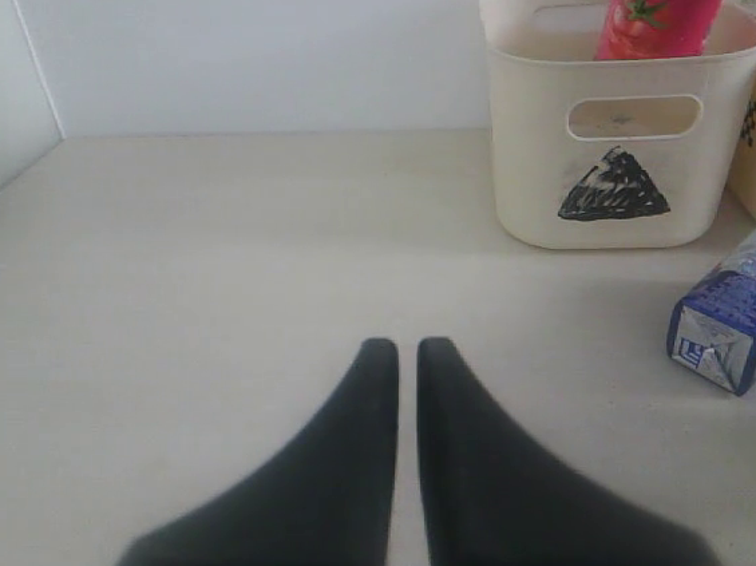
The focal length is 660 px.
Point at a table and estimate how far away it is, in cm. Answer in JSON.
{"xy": [187, 276], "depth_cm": 48.6}
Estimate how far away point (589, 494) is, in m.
0.066
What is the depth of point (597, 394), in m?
0.367
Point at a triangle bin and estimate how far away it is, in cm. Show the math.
Pixel: (521, 141)
Opposite edges: (489, 114), (745, 108)
Span in the image = sqrt((745 - 489)^2 + (114 - 108)^2) = 256 px
Actual span: about 16.3 cm
Distance = focal length * actual span / span in the image = 660 * 16.3 / 256 = 42.0 cm
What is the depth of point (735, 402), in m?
0.357
